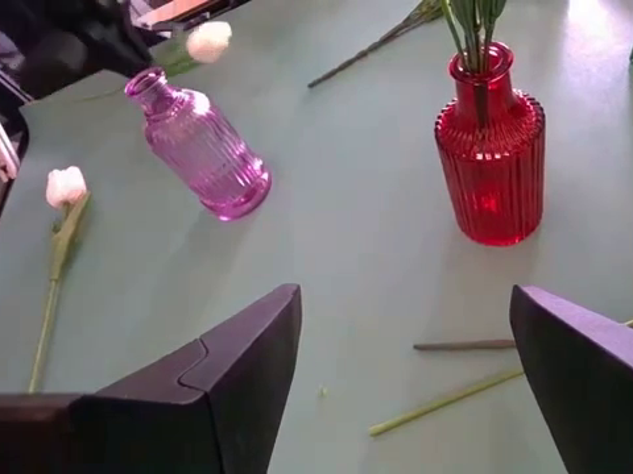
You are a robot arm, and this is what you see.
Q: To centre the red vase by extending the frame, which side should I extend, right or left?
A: right
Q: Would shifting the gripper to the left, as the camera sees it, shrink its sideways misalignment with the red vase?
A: no
